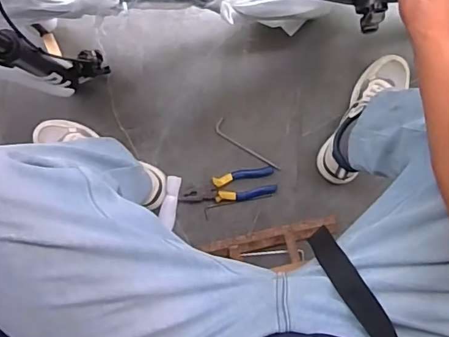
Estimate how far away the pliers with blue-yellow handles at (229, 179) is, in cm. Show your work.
Endpoints: (181, 201), (278, 186)
True span ≈ 19.8 cm
Span in the image = √((278 − 181)² + (201 − 186)²) = 98 px
Focal length ≈ 450 px
Distance = focal length × true span ÷ span in the image = 450 × 19.8 ÷ 98 = 90.9 cm
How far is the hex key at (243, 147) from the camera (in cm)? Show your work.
Endpoints: (217, 120), (276, 170)
True span ≈ 15.7 cm
Span in the image = √((276 − 217)² + (170 − 120)²) = 77 px
Distance = focal length × true span ÷ span in the image = 450 × 15.7 ÷ 77 = 91.8 cm
